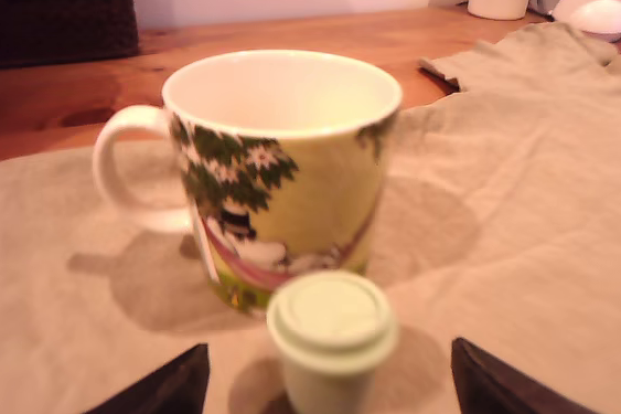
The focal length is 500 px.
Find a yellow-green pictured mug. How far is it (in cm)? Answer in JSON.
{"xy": [296, 209], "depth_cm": 15.6}
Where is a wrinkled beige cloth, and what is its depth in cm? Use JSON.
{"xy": [516, 236], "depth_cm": 23.6}
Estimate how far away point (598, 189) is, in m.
0.272
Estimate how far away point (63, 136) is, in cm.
31.6
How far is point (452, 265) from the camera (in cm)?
21.8
